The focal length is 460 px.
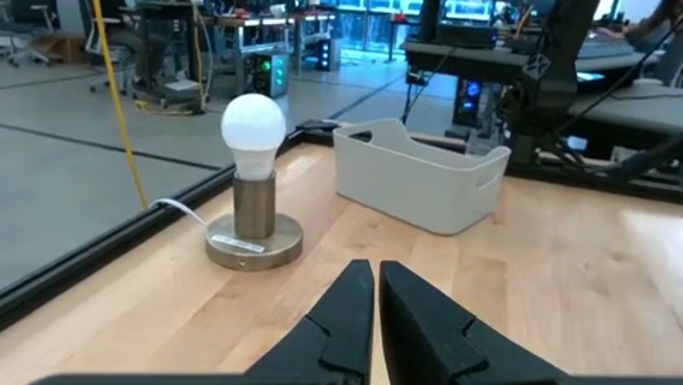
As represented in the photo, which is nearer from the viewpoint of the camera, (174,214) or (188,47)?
(174,214)

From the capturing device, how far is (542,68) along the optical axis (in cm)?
66.0

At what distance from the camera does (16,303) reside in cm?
34.7

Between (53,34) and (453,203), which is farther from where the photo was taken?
(53,34)

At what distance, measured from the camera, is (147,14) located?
3.68 metres

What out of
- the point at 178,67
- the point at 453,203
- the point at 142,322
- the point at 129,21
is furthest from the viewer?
the point at 178,67

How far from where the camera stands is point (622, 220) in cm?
60.8

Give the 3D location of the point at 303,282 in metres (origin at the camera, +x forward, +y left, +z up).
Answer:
(0.421, 0.036, -0.083)

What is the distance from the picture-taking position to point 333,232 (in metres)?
0.51

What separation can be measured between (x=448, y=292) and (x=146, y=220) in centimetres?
31.6

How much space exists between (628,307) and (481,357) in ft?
1.44

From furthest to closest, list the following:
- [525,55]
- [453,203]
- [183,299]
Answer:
[525,55] → [453,203] → [183,299]

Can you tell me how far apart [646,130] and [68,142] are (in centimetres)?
338.1

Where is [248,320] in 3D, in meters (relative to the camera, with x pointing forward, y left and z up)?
(0.367, 0.076, -0.103)

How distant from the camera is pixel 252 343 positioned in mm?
343

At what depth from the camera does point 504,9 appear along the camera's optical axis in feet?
3.72

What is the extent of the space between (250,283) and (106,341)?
125 mm

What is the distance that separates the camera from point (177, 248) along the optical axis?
45.6cm

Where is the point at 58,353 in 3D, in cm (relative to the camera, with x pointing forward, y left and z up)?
(31.8, 20.1, -11.4)

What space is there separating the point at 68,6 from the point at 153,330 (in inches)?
222.42

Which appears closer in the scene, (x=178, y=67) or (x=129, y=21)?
(x=129, y=21)

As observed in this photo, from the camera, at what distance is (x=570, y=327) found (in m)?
0.39
